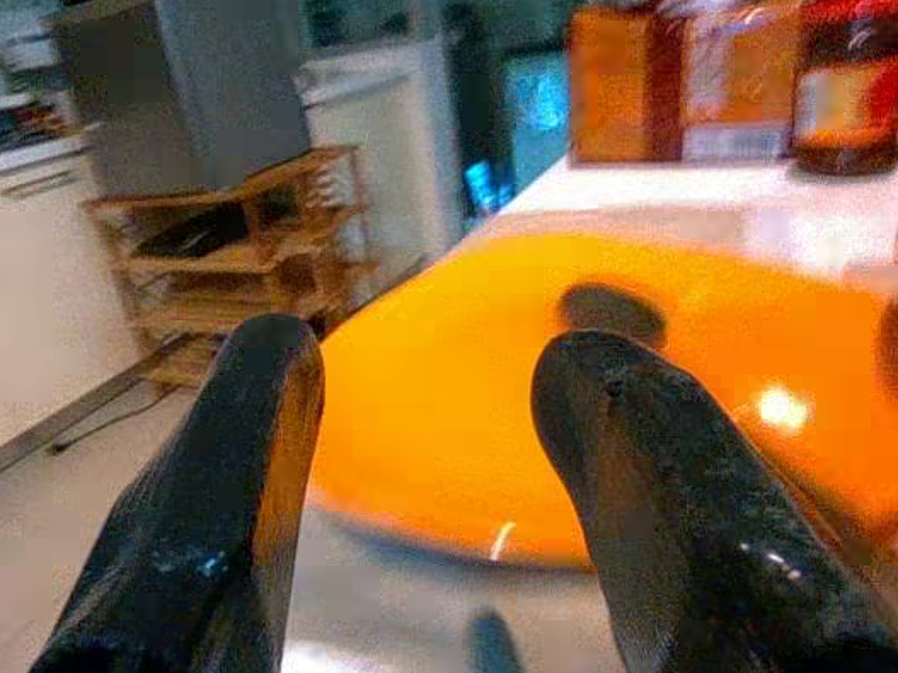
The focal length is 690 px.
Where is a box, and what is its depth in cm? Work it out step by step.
Position in the image: (624, 51)
Edges: (627, 11), (627, 161)
Apparent size = 161 - 11 = 150 px
True size ≈ 11.1 cm
Depth = focal length × true size / apparent size = 690 × 11.1 / 150 = 51.1 cm
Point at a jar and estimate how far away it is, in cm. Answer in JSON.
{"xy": [863, 34], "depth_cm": 41.7}
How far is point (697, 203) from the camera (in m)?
0.46
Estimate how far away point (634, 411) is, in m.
0.07
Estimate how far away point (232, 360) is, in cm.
8.5
